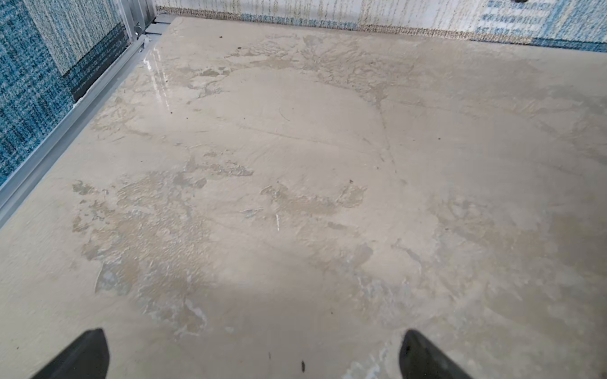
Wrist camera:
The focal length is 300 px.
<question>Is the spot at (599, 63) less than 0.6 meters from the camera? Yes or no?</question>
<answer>Yes</answer>
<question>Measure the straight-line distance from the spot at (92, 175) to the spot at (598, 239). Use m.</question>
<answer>0.345 meters or so.</answer>
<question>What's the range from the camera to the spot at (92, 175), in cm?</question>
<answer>The camera is 20.9 centimeters from the spot at (92, 175).</answer>
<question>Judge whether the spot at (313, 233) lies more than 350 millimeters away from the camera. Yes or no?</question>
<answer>No</answer>
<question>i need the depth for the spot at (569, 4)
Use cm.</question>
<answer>Roughly 38.0 centimeters.</answer>
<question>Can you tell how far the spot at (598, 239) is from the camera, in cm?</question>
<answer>Roughly 22.7 centimeters from the viewpoint.</answer>
